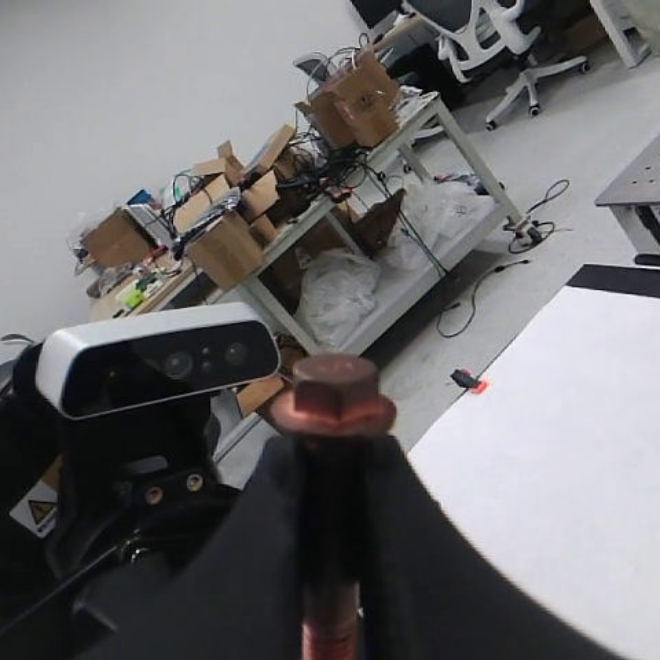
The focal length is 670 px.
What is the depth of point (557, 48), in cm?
466.5
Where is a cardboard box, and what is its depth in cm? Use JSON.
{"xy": [226, 250], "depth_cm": 242.7}
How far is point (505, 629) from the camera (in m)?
0.068
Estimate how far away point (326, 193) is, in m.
2.663
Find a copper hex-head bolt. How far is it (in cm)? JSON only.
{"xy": [336, 399], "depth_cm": 10.8}
